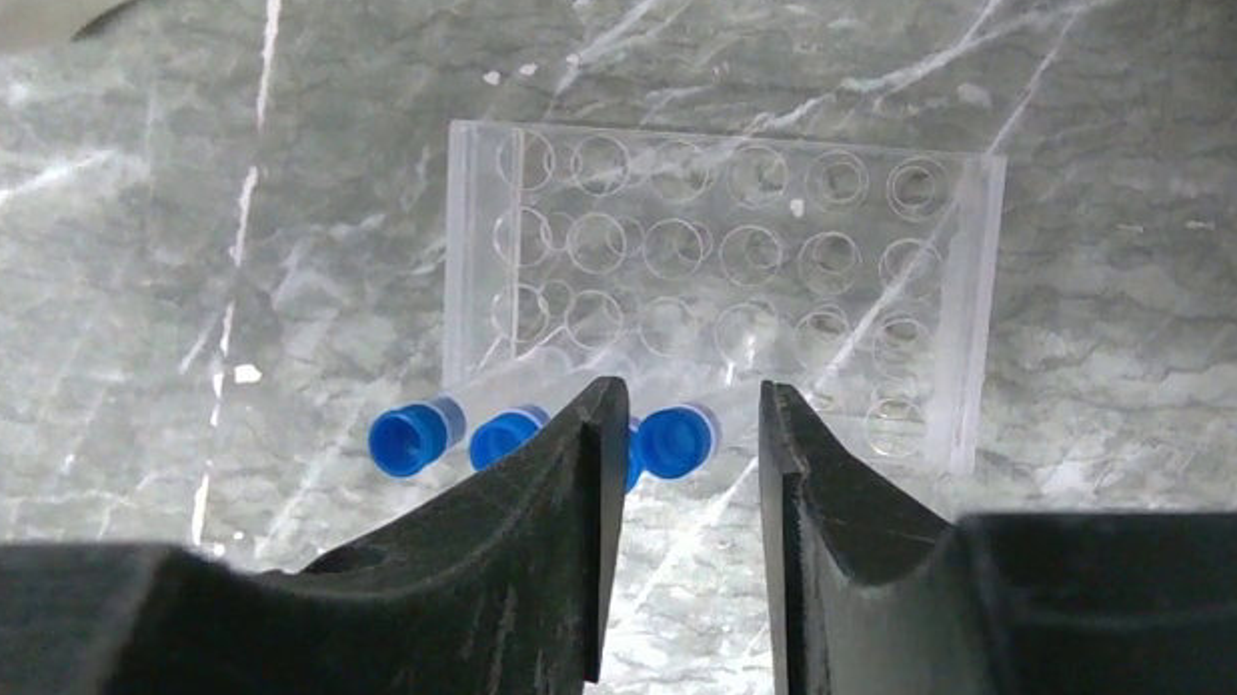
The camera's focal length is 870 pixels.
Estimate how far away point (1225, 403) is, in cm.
22.8
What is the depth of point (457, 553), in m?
0.075
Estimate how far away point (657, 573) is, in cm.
25.7
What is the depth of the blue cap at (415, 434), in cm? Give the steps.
Actual span ~ 1.8 cm
Endpoints: (373, 456), (461, 412)
Span in pixels = sqrt((461 - 373)**2 + (456 - 412)**2) = 98 px
Distance = focal length * actual span / span in pixels = 870 * 1.8 / 98 = 16.0 cm
